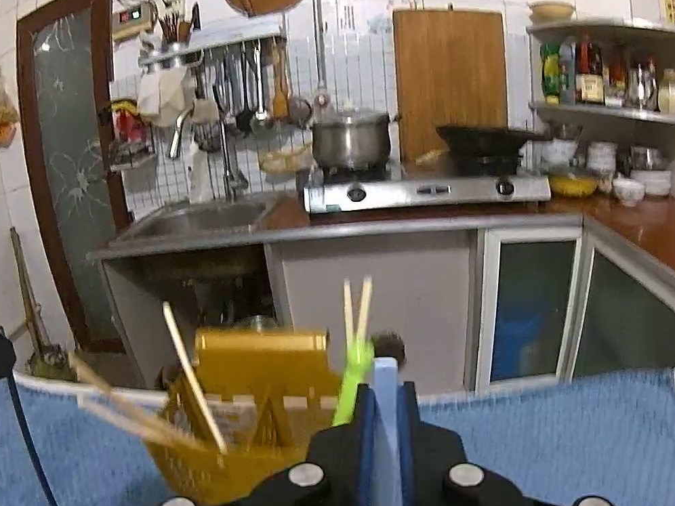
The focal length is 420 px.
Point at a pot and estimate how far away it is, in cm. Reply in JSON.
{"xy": [353, 139], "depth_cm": 117.7}
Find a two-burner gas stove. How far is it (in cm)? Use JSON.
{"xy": [443, 181], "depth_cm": 112.9}
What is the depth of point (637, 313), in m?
0.877
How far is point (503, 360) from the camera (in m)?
1.309
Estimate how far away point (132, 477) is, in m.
0.351
